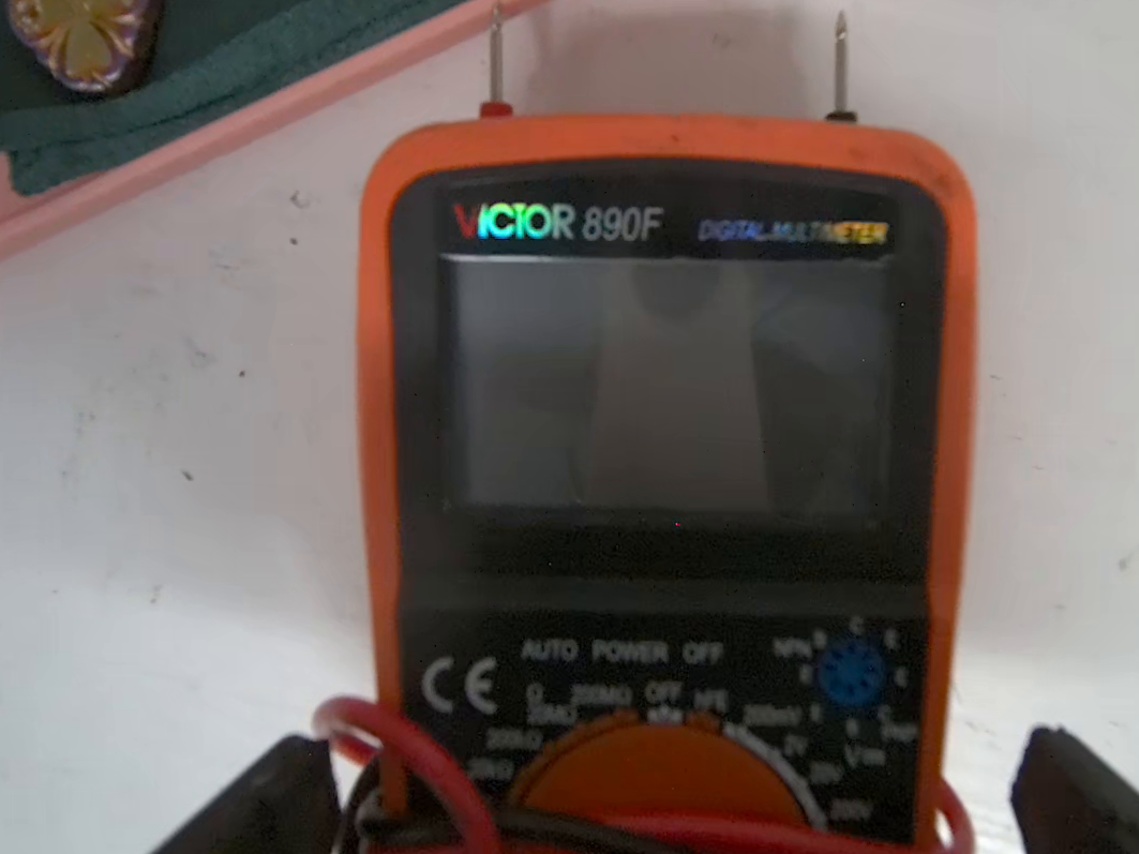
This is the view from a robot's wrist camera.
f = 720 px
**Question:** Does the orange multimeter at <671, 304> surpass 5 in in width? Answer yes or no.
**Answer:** No

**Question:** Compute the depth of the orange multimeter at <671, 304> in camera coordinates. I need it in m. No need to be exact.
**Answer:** Approximately 0.09 m

